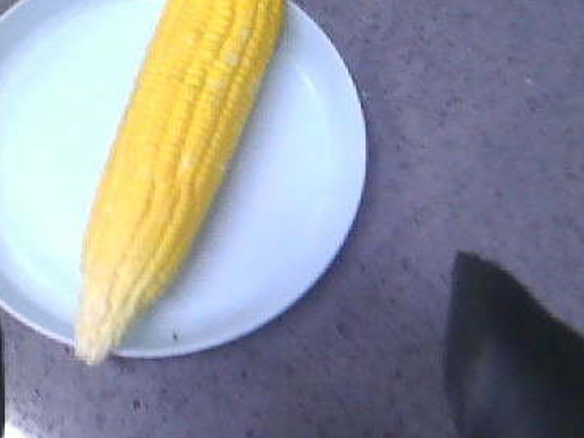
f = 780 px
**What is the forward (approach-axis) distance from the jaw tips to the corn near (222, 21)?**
Approximately 8.4 inches.

